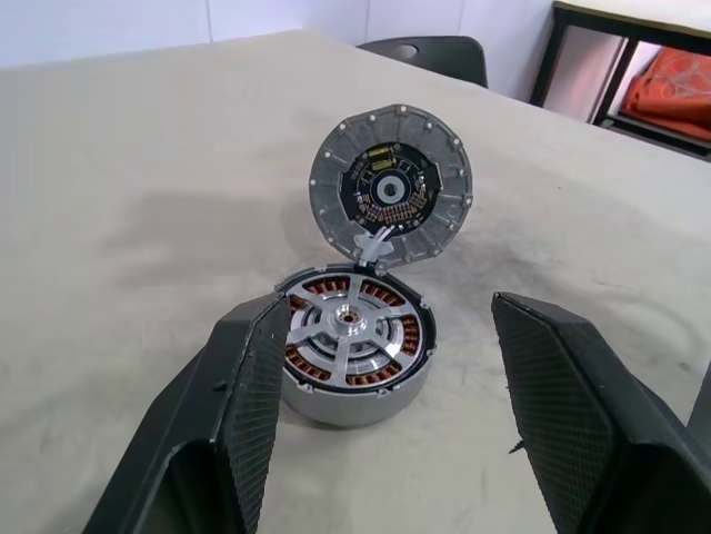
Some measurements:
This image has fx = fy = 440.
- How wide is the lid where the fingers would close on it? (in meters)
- It's about 0.088 meters across.
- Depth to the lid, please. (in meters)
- I'd estimate 0.236 meters.
